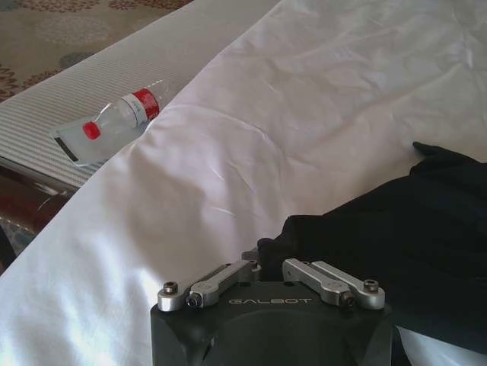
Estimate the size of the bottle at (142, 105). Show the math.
Physical size ≈ 22.0 cm
Edges: (85, 135), (176, 88)
Size in the image = sqrt((176 - 85)^2 + (135 - 88)^2) = 102 px
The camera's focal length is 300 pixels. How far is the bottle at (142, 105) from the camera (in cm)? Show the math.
Distance = focal length * physical size / size in the image = 300 * 22.0 / 102 = 64.7 cm
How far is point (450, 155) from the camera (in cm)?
37.2
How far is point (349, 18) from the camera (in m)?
0.783
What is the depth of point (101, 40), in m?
1.827
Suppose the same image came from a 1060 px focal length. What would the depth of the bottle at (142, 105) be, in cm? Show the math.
Distance = focal length * physical size / size in the image = 1060 * 22.0 / 102 = 228.6 cm
